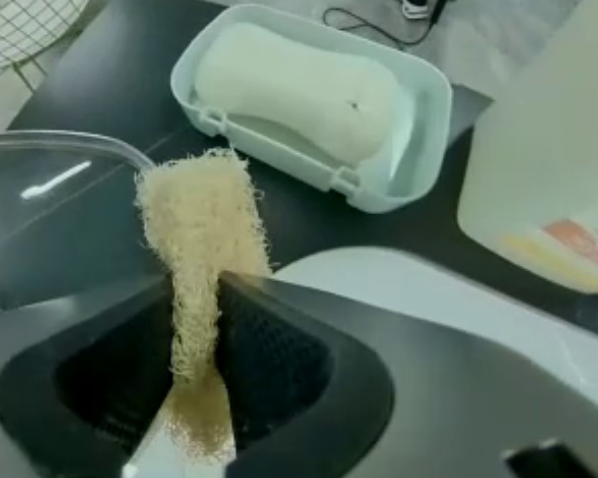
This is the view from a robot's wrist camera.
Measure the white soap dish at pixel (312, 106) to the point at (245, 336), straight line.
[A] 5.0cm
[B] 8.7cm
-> [B] 8.7cm
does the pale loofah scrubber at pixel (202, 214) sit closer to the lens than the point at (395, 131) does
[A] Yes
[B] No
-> [A] Yes
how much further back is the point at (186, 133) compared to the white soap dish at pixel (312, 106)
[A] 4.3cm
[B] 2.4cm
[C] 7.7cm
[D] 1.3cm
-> [B] 2.4cm
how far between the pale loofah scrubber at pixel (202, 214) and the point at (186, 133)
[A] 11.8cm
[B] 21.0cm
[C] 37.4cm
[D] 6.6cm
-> [D] 6.6cm
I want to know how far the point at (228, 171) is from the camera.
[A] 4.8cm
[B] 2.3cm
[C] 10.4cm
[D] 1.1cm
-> [C] 10.4cm
